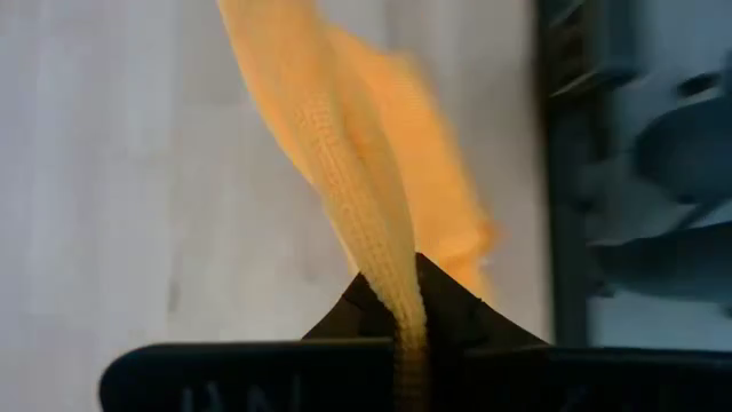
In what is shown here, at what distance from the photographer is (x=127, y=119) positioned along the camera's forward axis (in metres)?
0.248

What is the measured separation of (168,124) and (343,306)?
23.1 cm

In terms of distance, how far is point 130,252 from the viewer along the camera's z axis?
0.790 feet

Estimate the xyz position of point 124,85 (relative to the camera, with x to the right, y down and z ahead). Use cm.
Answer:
(-16.7, -8.5, 25.0)

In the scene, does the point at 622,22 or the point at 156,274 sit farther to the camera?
the point at 156,274

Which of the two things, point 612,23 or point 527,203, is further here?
point 527,203

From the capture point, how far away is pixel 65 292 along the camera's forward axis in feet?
0.788

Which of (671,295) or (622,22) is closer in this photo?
(622,22)

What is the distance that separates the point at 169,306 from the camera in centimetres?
23.7

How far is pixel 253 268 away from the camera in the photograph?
0.237 meters

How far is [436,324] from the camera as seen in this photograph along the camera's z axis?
0.072 meters

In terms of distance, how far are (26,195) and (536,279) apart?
1.115ft

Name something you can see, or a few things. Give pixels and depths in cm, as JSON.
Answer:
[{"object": "orange towel", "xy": [403, 300], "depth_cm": 7.5}]

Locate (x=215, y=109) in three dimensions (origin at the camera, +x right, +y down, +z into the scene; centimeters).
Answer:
(-10.3, -6.7, 24.6)

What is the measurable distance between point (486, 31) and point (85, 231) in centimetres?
29.8

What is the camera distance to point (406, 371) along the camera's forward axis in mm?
73

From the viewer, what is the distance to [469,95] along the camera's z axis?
242mm

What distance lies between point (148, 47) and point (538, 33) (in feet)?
0.857
